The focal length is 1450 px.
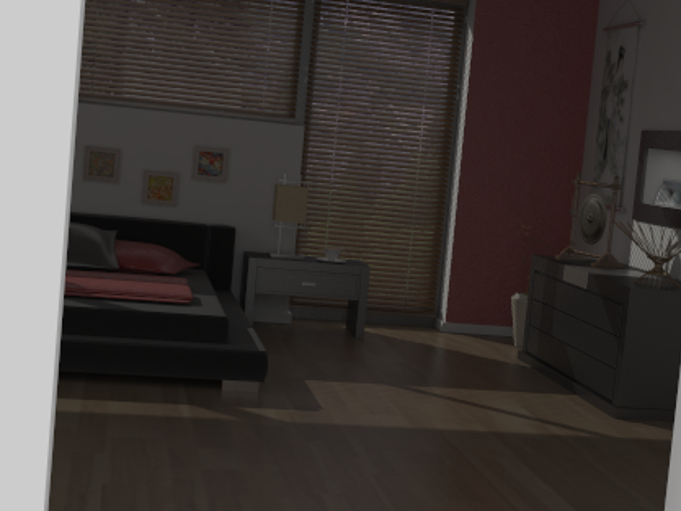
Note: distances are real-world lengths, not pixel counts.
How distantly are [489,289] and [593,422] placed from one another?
2.85 metres

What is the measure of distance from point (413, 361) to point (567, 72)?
95.7 inches

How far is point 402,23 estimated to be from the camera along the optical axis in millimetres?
9158

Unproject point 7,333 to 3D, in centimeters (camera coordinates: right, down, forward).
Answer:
(-55, 13, 249)

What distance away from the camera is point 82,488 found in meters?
4.57

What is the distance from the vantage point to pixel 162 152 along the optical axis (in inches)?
344

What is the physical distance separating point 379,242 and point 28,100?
6.83 meters

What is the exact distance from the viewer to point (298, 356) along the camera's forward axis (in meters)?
7.62

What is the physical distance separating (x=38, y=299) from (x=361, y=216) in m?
6.78

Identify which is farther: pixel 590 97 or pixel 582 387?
pixel 590 97

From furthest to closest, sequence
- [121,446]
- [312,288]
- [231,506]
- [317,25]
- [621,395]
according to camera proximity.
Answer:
[317,25]
[312,288]
[621,395]
[121,446]
[231,506]

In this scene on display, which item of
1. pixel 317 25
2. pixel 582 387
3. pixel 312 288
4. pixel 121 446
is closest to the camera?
pixel 121 446

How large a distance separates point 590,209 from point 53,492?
4119mm

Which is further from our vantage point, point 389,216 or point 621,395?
point 389,216

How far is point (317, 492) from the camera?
473 cm

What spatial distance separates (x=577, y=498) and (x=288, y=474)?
989 mm

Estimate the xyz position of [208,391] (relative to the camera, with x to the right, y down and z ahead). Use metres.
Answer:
(-0.57, 0.59, 6.42)

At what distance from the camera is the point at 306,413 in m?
6.07

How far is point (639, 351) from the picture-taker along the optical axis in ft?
21.4

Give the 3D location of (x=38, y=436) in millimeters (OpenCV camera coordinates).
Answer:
(-502, 305, 2512)

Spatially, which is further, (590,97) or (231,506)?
(590,97)

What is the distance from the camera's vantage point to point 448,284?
361 inches

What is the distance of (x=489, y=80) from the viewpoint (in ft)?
29.8
